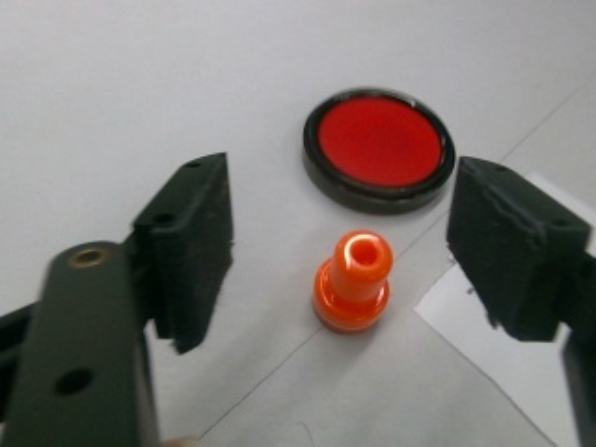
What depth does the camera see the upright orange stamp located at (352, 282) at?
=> The distance between the lens and the upright orange stamp located at (352, 282) is 12 cm.
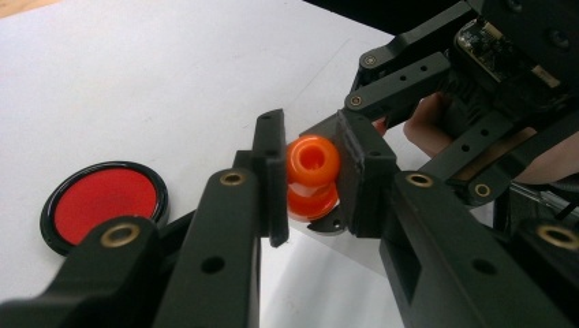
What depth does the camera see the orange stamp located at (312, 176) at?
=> The distance between the lens and the orange stamp located at (312, 176) is 10 cm.
